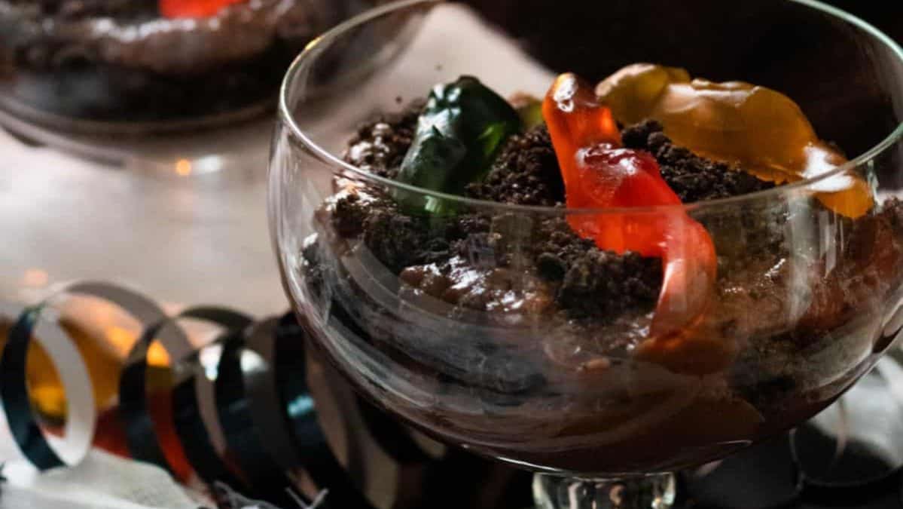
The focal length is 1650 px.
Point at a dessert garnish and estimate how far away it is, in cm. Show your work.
Position in the image: (629, 188)
Edges: (553, 85), (697, 318)
Apparent size = √((697 - 553)² + (318 - 85)²) = 274 px
True size ≈ 4.3 cm
Distance from the camera = focal length · true size / apparent size = 1650 · 4.3 / 274 = 25.9 cm
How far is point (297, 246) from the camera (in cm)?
29.0
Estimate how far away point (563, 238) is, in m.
0.246
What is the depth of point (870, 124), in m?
0.320
